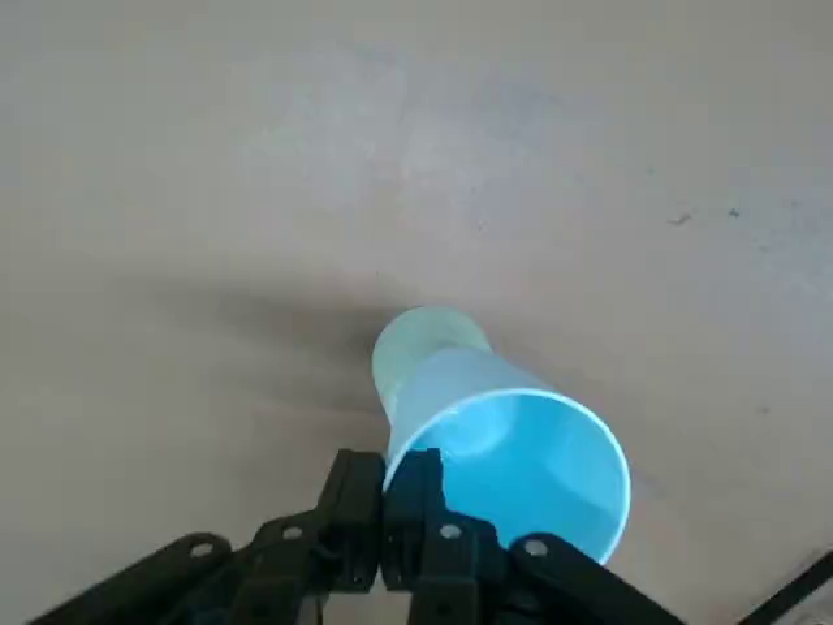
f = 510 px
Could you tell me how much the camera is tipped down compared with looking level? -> 79°
